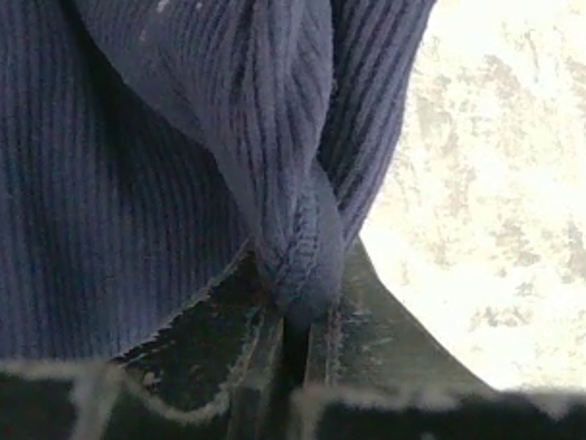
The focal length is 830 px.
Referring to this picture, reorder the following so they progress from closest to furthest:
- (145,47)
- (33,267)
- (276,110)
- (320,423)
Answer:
(320,423) < (276,110) < (145,47) < (33,267)

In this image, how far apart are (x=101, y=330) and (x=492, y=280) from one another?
10.8 cm

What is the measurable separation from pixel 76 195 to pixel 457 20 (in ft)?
0.34

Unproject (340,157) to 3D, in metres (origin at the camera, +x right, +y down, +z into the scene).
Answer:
(0.006, -0.008, 0.108)

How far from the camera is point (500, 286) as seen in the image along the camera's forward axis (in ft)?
0.74

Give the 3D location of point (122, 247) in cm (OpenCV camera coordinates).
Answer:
(-3.1, 0.5, 15.8)

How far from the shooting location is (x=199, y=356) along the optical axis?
0.08 meters

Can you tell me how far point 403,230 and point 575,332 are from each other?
73 millimetres

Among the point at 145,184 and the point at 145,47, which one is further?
the point at 145,184

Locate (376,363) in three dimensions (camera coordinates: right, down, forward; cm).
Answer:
(0.8, 1.4, 8.2)

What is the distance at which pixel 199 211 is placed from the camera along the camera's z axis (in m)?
0.16

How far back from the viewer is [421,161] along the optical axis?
204 mm

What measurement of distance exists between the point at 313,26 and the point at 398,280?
114 millimetres

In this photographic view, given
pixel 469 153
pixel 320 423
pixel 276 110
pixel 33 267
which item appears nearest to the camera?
pixel 320 423

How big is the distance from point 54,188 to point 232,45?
64 mm

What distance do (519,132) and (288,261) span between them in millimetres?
133

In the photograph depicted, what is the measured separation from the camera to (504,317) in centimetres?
22.7

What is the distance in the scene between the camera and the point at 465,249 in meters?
0.22

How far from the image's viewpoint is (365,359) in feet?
0.27

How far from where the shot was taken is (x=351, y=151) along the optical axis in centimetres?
10.8

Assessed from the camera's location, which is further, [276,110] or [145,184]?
[145,184]

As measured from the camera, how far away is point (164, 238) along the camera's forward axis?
16.0cm
